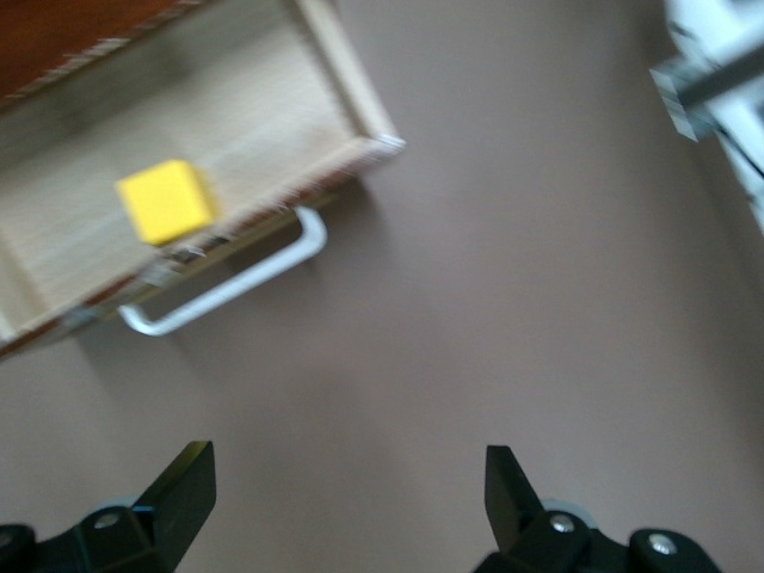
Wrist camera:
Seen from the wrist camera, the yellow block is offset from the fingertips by 144 mm left.
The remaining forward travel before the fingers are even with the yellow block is 183 mm.
